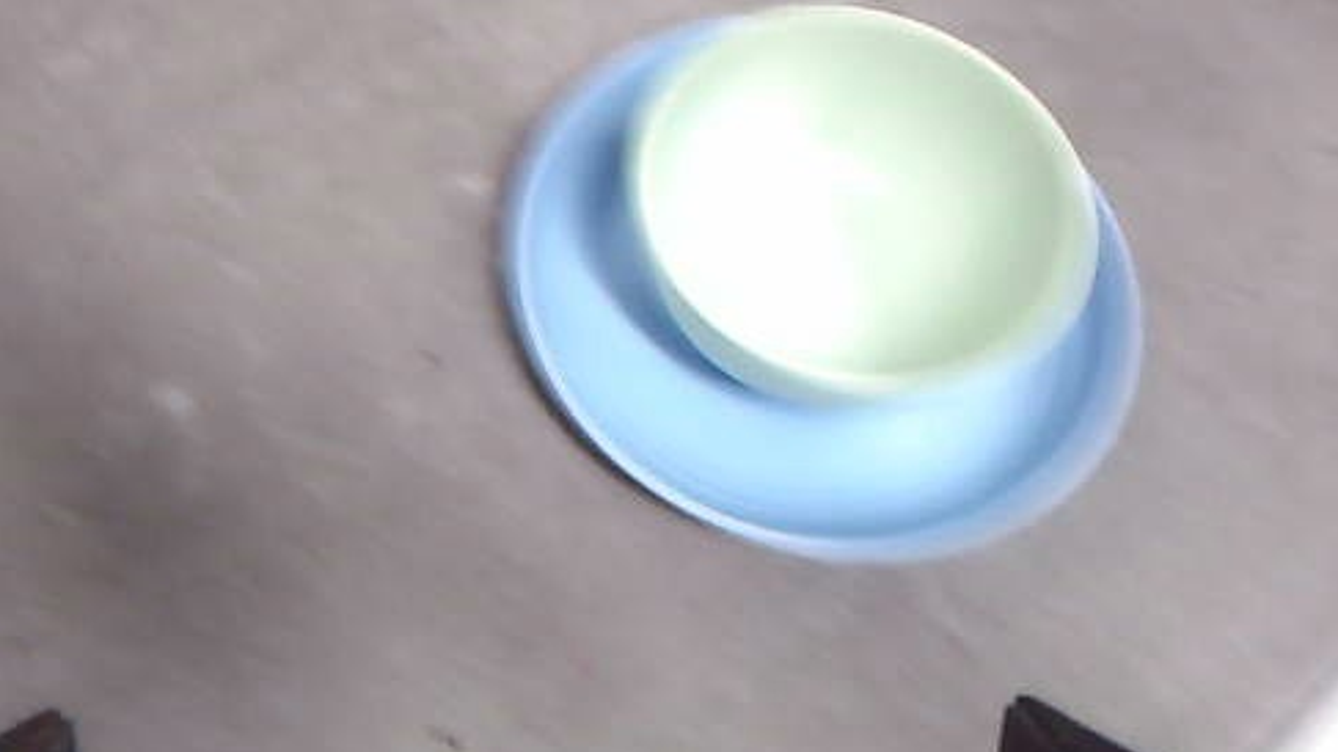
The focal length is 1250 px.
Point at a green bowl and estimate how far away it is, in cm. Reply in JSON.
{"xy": [863, 205], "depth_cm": 42.9}
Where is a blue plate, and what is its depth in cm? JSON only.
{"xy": [937, 472], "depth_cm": 39.0}
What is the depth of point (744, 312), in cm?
41.1
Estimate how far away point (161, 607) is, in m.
0.359
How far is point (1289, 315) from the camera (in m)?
0.435
